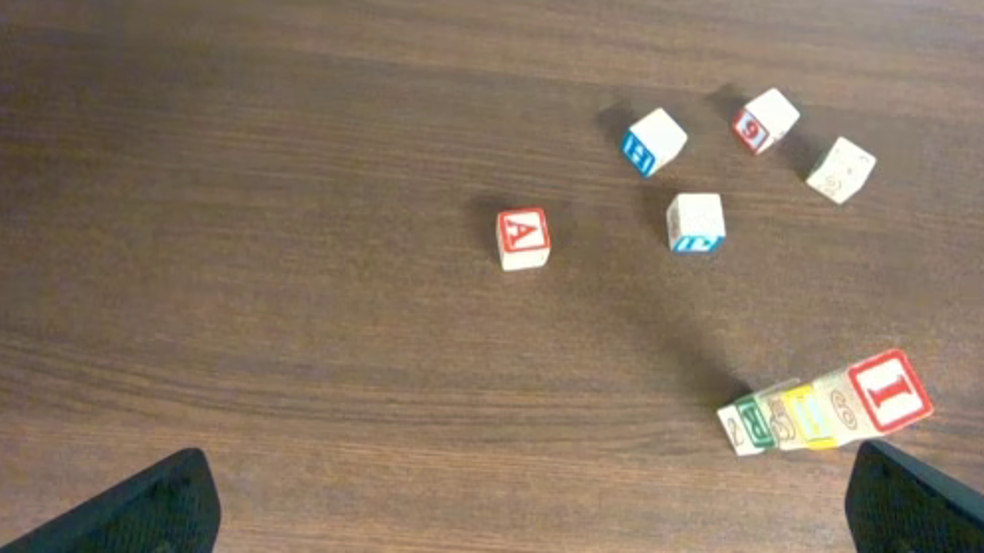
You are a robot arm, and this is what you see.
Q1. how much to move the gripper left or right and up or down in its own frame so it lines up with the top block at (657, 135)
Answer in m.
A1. Right by 0.084 meters and down by 0.053 meters

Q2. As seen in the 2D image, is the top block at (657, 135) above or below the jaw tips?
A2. Above

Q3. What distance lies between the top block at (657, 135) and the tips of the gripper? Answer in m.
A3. About 0.387 meters

